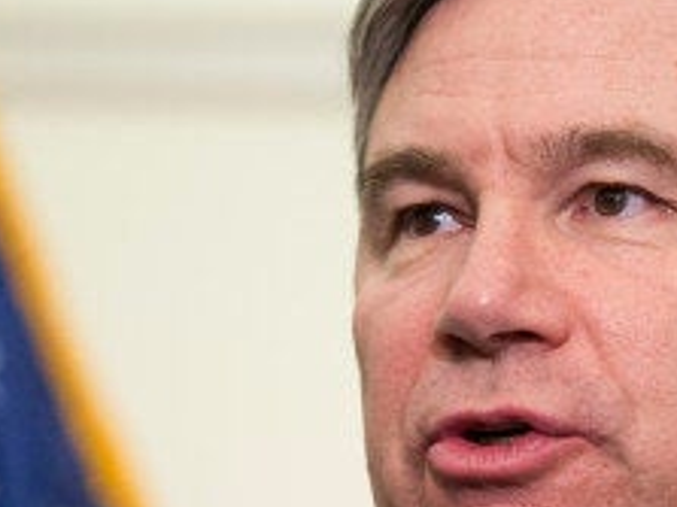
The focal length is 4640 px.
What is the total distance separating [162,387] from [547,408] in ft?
11.9

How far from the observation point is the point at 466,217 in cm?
298

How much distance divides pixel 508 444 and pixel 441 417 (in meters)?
0.05

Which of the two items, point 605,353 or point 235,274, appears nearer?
point 605,353

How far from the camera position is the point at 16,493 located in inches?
232

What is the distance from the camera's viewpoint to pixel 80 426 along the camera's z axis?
236 inches

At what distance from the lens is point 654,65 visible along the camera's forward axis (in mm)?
2958

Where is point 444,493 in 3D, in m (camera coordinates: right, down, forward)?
(0.06, 0.15, 2.82)

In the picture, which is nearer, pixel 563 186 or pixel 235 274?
pixel 563 186

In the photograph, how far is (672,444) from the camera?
2807 mm

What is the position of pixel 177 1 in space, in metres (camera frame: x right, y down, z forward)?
(-0.22, -0.35, 6.42)

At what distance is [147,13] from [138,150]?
192 mm

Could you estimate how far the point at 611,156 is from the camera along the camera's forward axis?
290cm

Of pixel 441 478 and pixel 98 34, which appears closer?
pixel 441 478

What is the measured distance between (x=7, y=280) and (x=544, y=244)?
3.20 m

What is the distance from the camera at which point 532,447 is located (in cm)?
276

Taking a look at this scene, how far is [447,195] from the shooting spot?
9.82ft

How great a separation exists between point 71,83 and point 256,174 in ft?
0.95

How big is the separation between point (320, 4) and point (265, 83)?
14 cm

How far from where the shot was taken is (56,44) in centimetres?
638

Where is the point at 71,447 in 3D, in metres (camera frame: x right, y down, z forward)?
(-0.34, 0.25, 5.97)
